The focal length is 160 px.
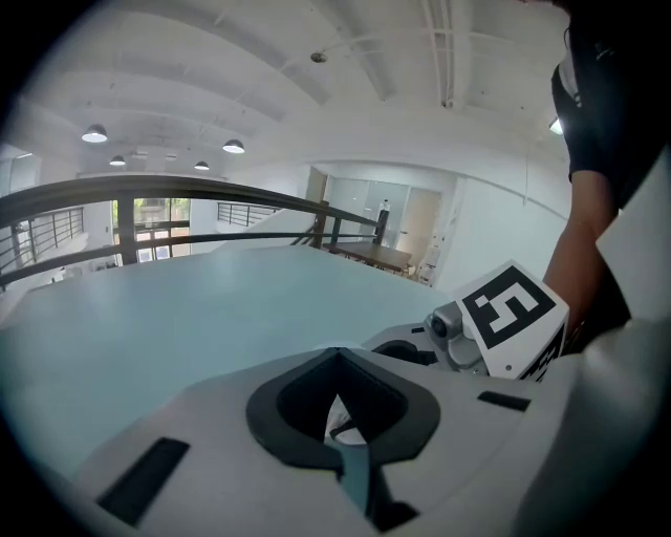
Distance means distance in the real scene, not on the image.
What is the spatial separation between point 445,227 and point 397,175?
1696 millimetres

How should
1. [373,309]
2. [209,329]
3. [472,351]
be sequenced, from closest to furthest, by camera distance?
1. [472,351]
2. [209,329]
3. [373,309]

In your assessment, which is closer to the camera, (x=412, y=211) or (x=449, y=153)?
(x=449, y=153)

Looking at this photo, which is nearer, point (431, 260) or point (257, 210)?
point (431, 260)

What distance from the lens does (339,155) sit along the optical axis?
2875 mm

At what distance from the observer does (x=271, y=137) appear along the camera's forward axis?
3.45 metres

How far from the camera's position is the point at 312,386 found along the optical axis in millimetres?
74

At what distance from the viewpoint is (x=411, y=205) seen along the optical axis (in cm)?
392.9

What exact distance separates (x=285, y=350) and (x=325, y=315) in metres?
0.13

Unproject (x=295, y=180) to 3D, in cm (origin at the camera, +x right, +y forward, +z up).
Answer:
(-109.9, 384.1, 238.2)

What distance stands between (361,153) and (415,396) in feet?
11.54

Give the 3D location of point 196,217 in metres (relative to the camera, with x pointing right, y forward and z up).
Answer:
(-4.962, 4.395, 1.855)

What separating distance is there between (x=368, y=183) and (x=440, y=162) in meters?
2.47

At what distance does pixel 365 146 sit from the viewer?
2576mm

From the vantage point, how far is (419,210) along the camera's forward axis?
12.635ft

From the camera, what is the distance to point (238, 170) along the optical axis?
438.2cm

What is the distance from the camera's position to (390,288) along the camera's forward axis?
56.1 centimetres
